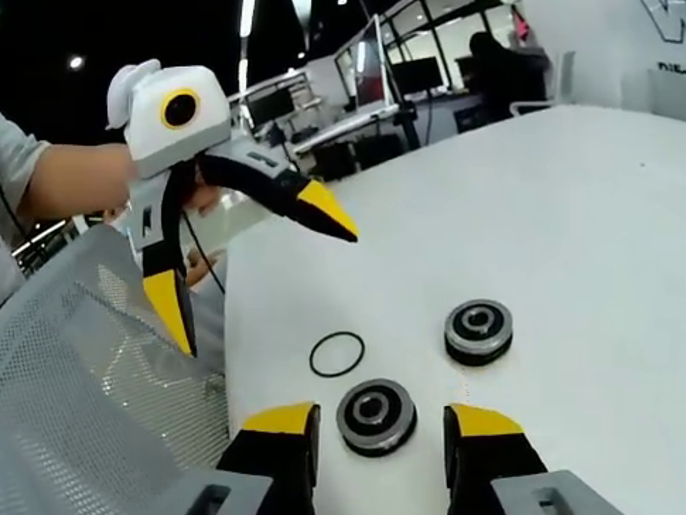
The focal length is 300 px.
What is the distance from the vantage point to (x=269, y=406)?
0.614ft

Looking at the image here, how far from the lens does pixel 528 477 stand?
0.139 ft

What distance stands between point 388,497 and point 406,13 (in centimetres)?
474.1

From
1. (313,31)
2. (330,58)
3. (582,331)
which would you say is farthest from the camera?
(330,58)

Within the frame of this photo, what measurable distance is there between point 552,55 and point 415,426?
251.1cm

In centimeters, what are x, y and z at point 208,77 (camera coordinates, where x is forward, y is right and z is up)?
(16.0, -9.4, 11.9)

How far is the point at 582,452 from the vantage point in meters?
0.083

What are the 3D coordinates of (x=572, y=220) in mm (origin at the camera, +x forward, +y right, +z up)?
(231, 224, 38)

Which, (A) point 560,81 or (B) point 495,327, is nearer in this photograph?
(B) point 495,327

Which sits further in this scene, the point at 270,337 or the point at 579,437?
the point at 270,337

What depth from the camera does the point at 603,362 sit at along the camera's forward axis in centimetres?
11.4

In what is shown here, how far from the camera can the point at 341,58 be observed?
4.271 meters

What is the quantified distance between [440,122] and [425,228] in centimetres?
183.9

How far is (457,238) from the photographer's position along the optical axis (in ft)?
0.919

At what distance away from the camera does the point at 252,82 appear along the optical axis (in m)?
4.327

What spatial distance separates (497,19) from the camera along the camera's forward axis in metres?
2.137

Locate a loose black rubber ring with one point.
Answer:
(317, 353)

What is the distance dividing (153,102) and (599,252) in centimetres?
34.8
